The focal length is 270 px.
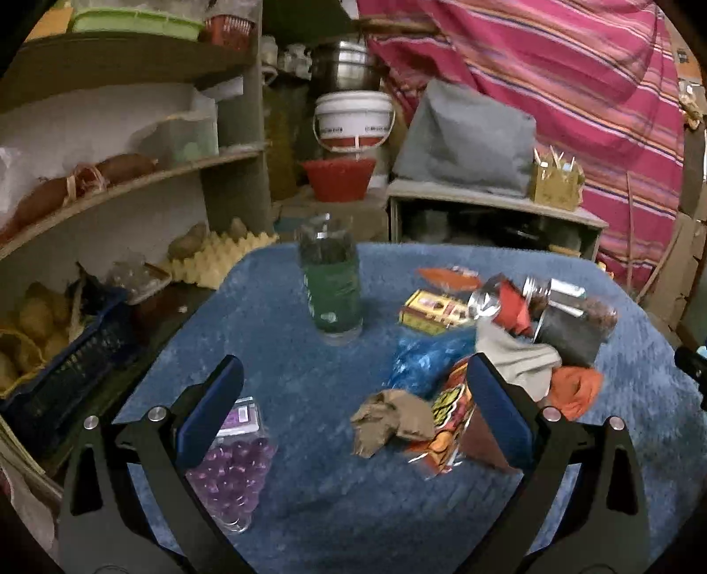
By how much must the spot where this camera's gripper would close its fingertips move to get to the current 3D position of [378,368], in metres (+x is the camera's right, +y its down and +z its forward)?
(0.025, 0.050, 0.125)

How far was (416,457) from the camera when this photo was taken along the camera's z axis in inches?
6.01

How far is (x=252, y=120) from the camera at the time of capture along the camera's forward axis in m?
0.632

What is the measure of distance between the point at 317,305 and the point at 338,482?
0.165 m

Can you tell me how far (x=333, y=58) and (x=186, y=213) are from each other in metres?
0.741

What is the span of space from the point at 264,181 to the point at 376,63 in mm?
644

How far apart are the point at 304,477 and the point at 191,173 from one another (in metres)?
0.887

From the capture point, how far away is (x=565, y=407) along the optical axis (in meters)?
0.158

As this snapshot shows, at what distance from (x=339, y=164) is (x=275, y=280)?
47.5 centimetres

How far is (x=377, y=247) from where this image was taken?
1.528ft

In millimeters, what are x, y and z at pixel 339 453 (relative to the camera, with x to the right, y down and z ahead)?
(-11, 130, 177)

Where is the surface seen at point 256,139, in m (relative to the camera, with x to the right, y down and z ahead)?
(-0.273, -0.401, 0.659)

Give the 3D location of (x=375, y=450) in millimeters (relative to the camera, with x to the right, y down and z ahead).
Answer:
(16, 125, 175)

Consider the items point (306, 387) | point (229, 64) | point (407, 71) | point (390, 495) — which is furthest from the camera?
point (407, 71)

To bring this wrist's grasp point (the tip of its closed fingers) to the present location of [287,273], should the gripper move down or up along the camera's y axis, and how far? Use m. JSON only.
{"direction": "up", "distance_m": 0.047}

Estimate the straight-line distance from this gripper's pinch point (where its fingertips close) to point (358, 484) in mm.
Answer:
110

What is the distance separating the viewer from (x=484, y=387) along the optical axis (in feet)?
0.294

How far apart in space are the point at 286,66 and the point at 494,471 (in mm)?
1298

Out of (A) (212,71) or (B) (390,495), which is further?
(A) (212,71)

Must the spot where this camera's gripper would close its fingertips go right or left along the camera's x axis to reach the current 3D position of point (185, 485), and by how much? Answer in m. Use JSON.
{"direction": "left", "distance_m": 0.039}

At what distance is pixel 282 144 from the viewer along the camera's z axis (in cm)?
83.4

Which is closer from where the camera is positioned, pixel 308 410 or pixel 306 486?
pixel 306 486

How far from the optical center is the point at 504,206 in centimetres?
69.6

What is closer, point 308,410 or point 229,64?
point 308,410

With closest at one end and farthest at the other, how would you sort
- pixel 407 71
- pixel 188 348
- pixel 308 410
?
1. pixel 308 410
2. pixel 188 348
3. pixel 407 71

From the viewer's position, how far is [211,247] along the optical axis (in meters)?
0.730

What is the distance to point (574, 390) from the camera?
0.162 metres
